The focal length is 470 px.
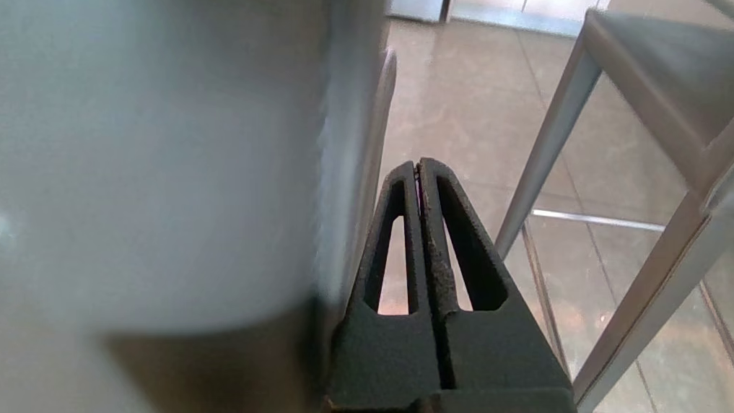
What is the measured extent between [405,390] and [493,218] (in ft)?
3.811

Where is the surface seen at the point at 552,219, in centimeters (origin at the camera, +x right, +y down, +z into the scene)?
(48.9, 3.3, 120.6)

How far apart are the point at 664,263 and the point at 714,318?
2.463ft

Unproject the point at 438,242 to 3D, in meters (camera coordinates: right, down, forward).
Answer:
(0.015, 0.008, 0.097)

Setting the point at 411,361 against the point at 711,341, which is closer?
the point at 411,361

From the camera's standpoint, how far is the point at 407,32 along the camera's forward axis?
6.724 ft

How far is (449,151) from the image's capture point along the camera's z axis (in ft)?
4.537

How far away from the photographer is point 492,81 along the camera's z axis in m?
1.770

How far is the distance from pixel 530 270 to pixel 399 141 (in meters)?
0.554

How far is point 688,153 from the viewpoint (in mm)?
427

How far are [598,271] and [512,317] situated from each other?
114.2cm

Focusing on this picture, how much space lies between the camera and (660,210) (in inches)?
50.65

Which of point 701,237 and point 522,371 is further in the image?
point 701,237

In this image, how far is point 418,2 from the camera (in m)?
2.057

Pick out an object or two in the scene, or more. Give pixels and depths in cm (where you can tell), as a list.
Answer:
- stool (652, 87): 49.3 cm
- counter (156, 140)

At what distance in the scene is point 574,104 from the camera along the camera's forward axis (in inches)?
28.31

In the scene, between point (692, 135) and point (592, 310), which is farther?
point (592, 310)

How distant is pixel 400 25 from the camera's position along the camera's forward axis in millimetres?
2098
